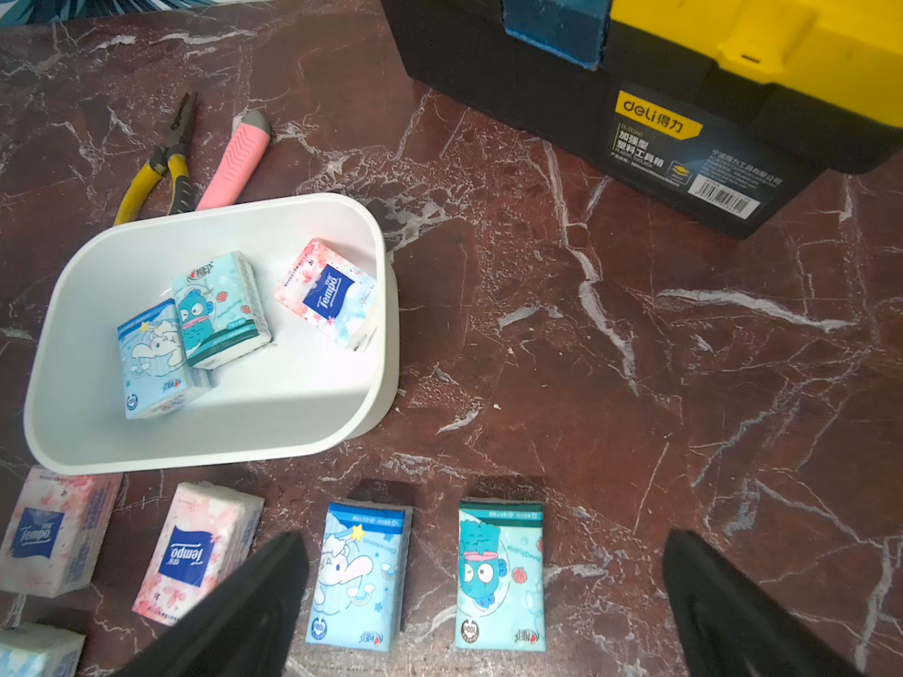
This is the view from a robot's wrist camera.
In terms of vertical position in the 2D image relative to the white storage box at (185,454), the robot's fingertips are further down.
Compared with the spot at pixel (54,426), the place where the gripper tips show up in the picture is lower.
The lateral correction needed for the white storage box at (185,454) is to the left.
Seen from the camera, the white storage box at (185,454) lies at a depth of 236 mm.
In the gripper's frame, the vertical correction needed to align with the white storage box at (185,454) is 80 mm down.
